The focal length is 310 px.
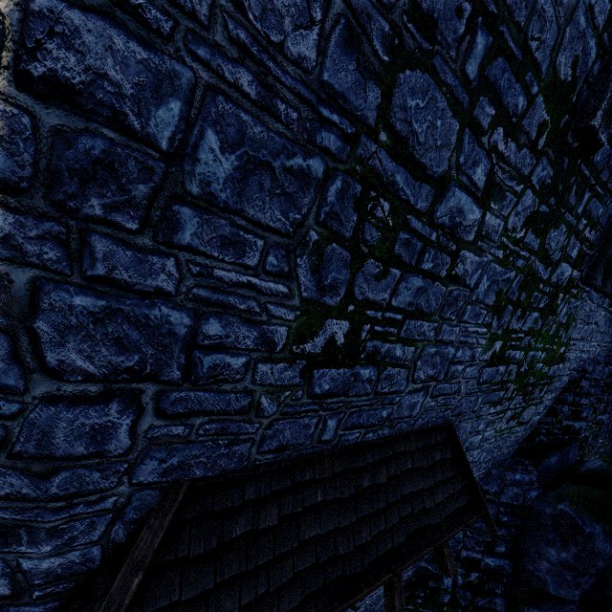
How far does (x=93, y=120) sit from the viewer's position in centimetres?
139

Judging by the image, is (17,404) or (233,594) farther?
(233,594)

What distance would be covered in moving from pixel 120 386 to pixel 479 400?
18.2ft

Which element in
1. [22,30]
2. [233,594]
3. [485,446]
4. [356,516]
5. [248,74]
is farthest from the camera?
[485,446]

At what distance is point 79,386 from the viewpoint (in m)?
1.78

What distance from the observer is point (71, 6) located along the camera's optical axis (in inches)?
49.7

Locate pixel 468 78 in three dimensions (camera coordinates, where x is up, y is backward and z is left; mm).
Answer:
(1824, -2457, -1301)

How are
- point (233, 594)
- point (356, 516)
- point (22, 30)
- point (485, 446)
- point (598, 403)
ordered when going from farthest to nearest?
point (598, 403)
point (485, 446)
point (356, 516)
point (233, 594)
point (22, 30)

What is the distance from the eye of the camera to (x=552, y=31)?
2770mm

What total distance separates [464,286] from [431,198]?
1.37 meters

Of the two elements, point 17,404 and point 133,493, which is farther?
point 133,493

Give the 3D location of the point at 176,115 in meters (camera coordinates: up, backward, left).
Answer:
(0.96, -1.54, 0.65)

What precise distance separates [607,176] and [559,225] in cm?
126

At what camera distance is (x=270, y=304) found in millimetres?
2266

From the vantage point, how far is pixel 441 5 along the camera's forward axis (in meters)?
2.08

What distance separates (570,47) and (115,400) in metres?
5.03

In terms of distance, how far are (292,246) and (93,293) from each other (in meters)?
1.22

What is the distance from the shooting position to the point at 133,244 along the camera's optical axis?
5.41ft

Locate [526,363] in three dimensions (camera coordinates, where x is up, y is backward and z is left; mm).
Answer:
(-1130, -5977, -4305)

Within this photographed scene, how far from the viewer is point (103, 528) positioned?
2.23 meters

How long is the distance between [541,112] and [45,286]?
450 centimetres

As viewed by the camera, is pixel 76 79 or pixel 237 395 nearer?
pixel 76 79

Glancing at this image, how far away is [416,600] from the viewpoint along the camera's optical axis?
7496 millimetres
